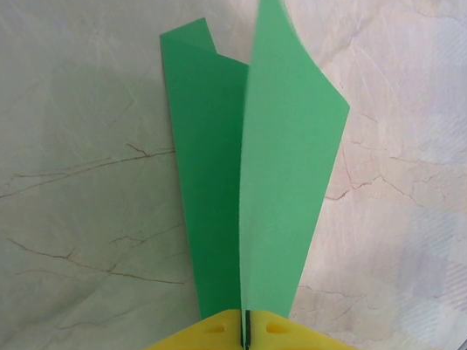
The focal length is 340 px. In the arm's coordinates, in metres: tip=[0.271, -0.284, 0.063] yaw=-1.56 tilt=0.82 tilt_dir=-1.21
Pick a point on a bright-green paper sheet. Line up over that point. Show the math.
Bright-green paper sheet: at (253, 190)
Spot straight below the gripper: (157, 280)
Offset right in the picture ≈ 0.038 m
Offset up in the picture ≈ 0.030 m
Picture right, in the arm's axes = (cos(yaw), sin(yaw)) = (cos(-1.56), sin(-1.56)) = (0.011, -1.000)
Picture up, in the arm's axes = (-sin(yaw), cos(yaw)) = (1.000, 0.011)
Move = offset right × picture right + offset up × picture up = 0.038 × (0.011, -1.000) + 0.030 × (1.000, 0.011) = (0.030, -0.038) m
Goal = tip + move = (0.271, -0.284) + (0.030, -0.038) = (0.301, -0.322) m
Distance to move = √(0.030² + (-0.038)²) = 0.048 m
Lined up already (within 0.02 m)? 0.048 ≥ 0.02, so no
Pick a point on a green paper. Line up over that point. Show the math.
Green paper: at (296, 113)
Spot straight below the gripper: (157, 280)
Offset right in the picture ≈ 0.064 m
Offset up in the picture ≈ 0.060 m
Picture right, in the arm's axes = (cos(yaw), sin(yaw)) = (cos(-1.56), sin(-1.56)) = (0.011, -1.000)
Picture up, in the arm's axes = (-sin(yaw), cos(yaw)) = (1.000, 0.011)
Move = offset right × picture right + offset up × picture up = 0.064 × (0.011, -1.000) + 0.060 × (1.000, 0.011) = (0.061, -0.063) m
Goal = tip + move = (0.271, -0.284) + (0.061, -0.063) = (0.332, -0.347) m
Distance to move = √(0.061² + (-0.063)²) = 0.088 m
Lined up already (within 0.02 m)? 0.088 ≥ 0.02, so no
